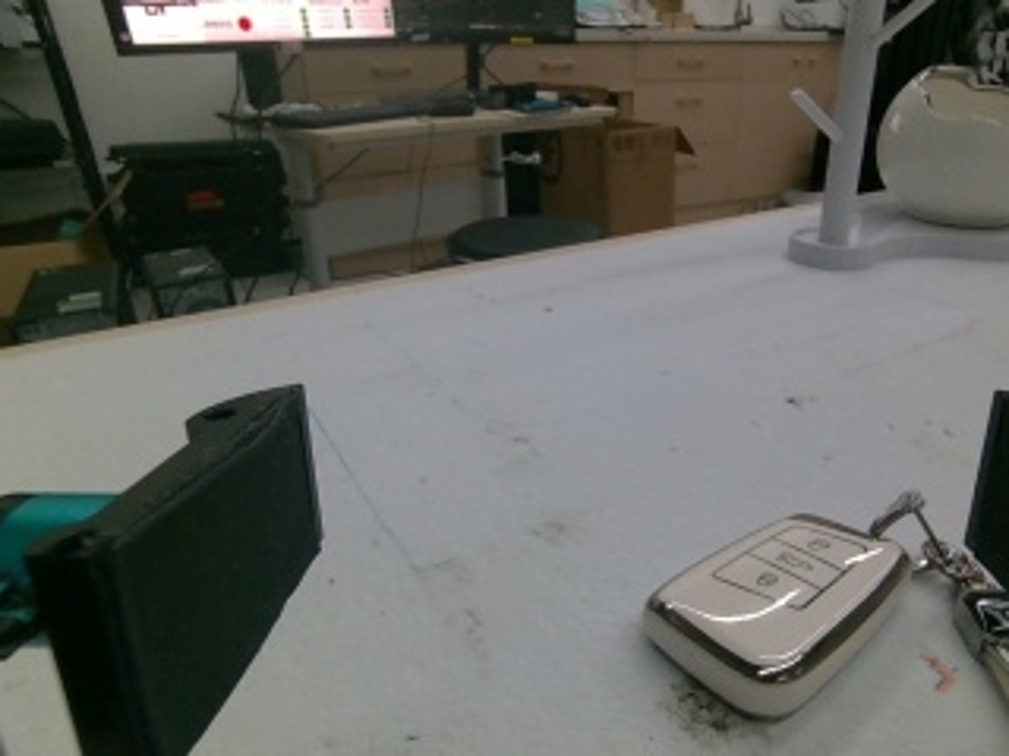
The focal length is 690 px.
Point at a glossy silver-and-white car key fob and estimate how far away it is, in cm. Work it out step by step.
Position in the image: (777, 606)
Opposite edges: (735, 544), (851, 659)
Apparent span = sqrt((851 - 735)^2 + (659 - 544)^2) = 163 px
True span: about 3.8 cm
Depth = focal length * true span / apparent span = 690 * 3.8 / 163 = 16.1 cm
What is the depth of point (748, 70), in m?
2.823
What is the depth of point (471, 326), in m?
0.367
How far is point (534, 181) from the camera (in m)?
2.420
